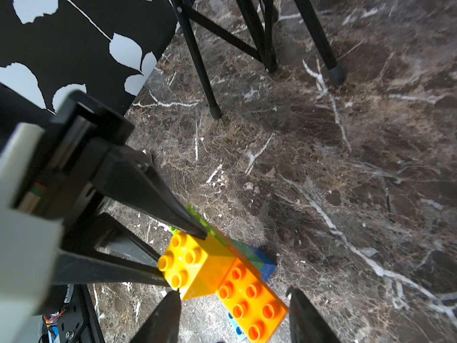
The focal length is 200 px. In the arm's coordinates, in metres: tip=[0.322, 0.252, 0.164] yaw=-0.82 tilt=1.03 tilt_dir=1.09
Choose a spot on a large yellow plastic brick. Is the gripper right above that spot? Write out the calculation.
Large yellow plastic brick: at (194, 263)
Where the gripper would land: (270, 298)
Error right in the image ≈ -0.033 m
Error up in the image ≈ 0.019 m
Image right, in the arm's axes = (cos(yaw), sin(yaw)) = (cos(-0.82), sin(-0.82)) = (0.682, -0.731)
Image up, in the arm's axes = (-sin(yaw), cos(yaw)) = (0.731, 0.682)
Move = error right · image right + error up · image up = -0.033 · (0.682, -0.731) + 0.019 · (0.731, 0.682) = (-0.009, 0.037) m
Target = tip + move = (0.322, 0.252) + (-0.009, 0.037) = (0.313, 0.289) m
Length of the move = √((-0.009)² + 0.037²) = 0.038 m
Lined up (within 0.02 m)? 0.038 ≥ 0.02, so no
